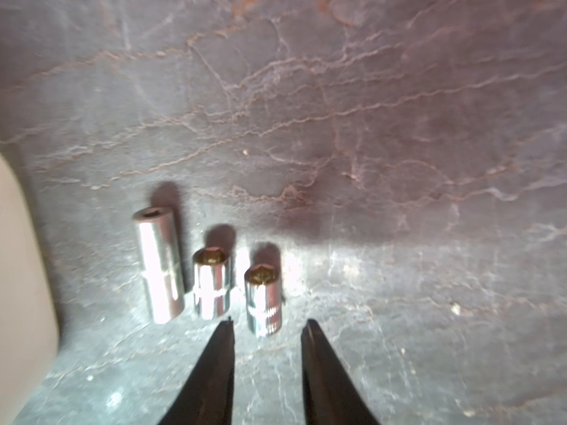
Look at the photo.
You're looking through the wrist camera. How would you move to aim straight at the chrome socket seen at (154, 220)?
left 1.8 inches; up 1.2 inches
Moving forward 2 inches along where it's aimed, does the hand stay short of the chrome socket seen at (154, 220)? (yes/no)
no
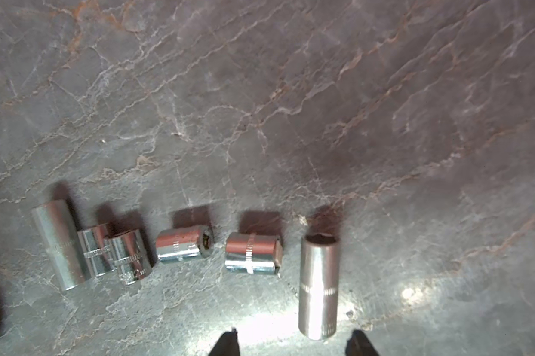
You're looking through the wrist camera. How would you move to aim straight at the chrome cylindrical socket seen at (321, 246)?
right 0.6 inches; up 0.1 inches
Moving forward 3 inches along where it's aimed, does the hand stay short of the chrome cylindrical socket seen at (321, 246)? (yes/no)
no
